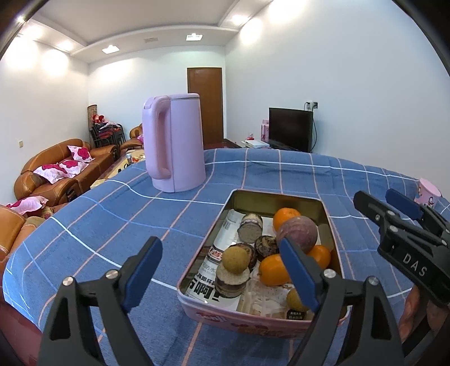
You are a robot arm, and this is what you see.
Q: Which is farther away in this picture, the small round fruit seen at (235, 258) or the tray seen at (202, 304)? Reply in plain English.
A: The small round fruit is further away.
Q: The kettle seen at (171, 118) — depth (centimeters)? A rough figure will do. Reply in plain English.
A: Roughly 31 cm.
